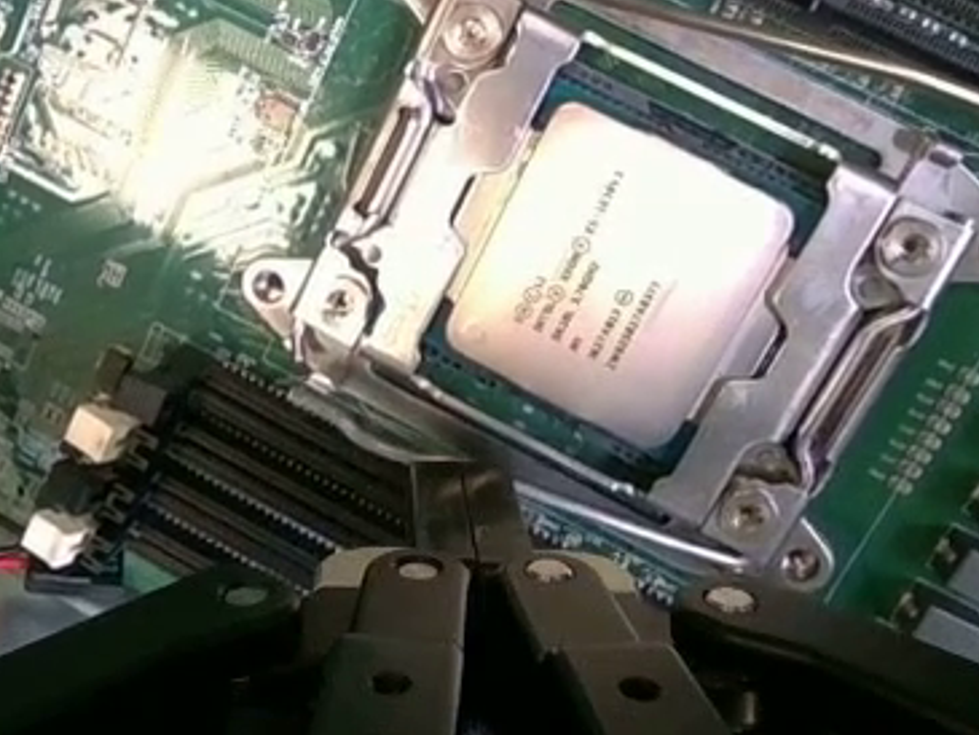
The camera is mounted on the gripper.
To place a cup beside the thin lever on the side away from the cpu, should it go right or left of the thin lever in the image?
Right

Reading this image like a line of English text, which would you reach first, the cpu or the thin lever?
The cpu

